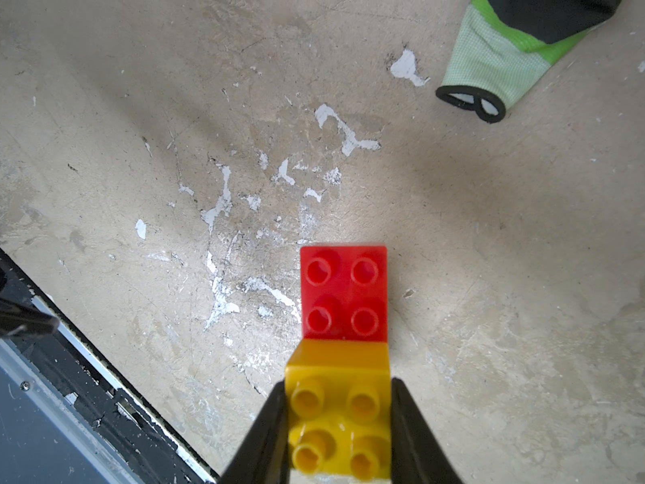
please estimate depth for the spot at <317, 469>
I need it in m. Close to 0.079 m.
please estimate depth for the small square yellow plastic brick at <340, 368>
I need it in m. Close to 0.081 m.
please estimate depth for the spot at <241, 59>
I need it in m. Close to 0.238 m.
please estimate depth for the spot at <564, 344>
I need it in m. Close to 0.204 m.
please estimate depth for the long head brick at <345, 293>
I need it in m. Close to 0.098 m.
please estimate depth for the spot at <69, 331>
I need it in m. Close to 0.297 m.
